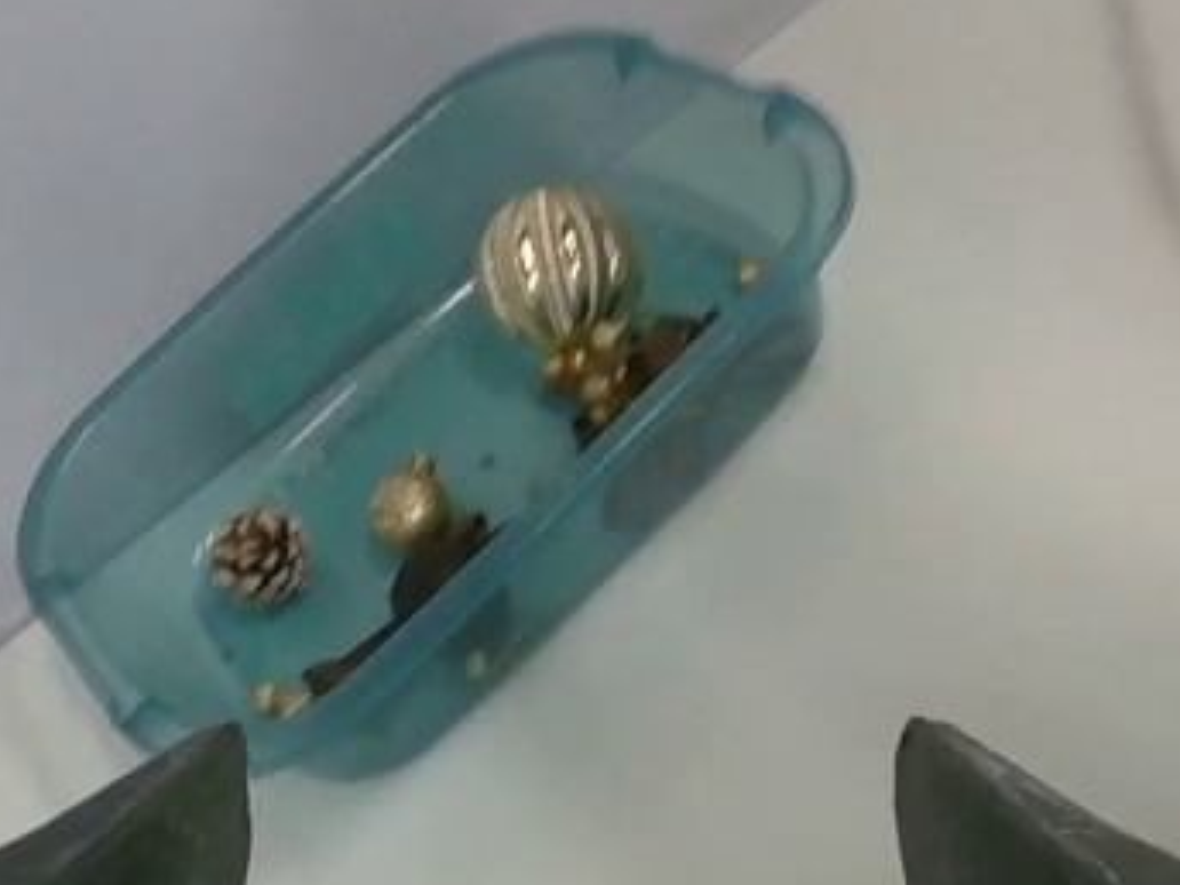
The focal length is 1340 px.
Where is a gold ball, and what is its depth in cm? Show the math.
Location: (557, 252)
Opposite edges: (483, 300), (625, 225)
Span in pixels = sqrt((625 - 483)^2 + (300 - 225)^2) = 161 px
True span: about 7.1 cm
Depth = focal length * true span / span in pixels = 1340 * 7.1 / 161 = 59.1 cm
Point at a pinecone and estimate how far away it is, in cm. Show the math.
Location: (258, 550)
Opposite edges: (210, 555), (310, 555)
Span in pixels = 310 - 210 = 100 px
True span: about 4.4 cm
Depth = focal length * true span / span in pixels = 1340 * 4.4 / 100 = 59.0 cm
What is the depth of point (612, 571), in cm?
55.3
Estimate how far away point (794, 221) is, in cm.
55.7
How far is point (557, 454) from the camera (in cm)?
60.0
